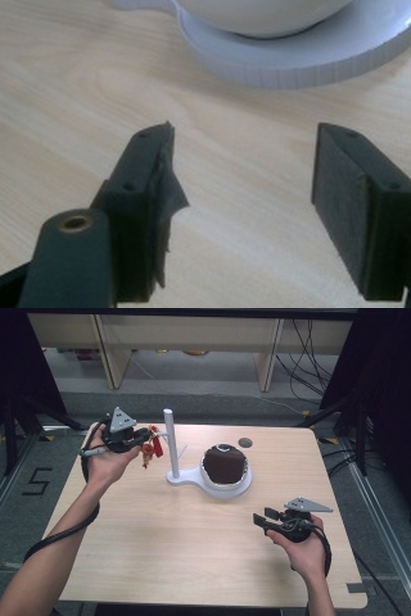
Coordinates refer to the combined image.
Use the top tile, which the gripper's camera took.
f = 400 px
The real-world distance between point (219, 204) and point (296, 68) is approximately 3.5 inches.
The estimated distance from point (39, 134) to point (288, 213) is 6.6 inches.
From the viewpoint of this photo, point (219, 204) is 7.6 inches away.
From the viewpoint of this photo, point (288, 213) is 7.1 inches away.
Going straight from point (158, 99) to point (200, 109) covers 1.2 inches.
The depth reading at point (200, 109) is 9.3 inches.
